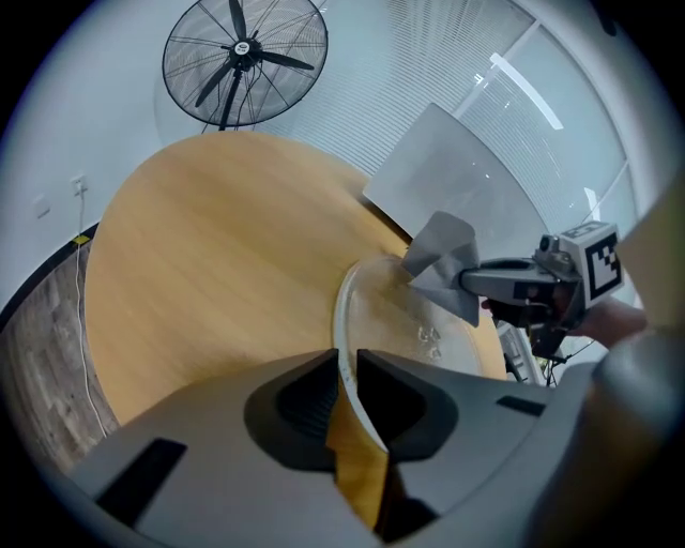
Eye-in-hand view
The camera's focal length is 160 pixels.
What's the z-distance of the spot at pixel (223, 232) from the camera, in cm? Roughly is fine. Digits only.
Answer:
12
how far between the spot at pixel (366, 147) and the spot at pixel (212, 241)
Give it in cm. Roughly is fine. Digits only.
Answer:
96
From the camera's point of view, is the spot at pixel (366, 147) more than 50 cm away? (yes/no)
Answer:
yes
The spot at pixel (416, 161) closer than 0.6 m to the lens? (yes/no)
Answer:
yes
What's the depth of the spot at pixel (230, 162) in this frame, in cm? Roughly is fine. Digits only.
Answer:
20
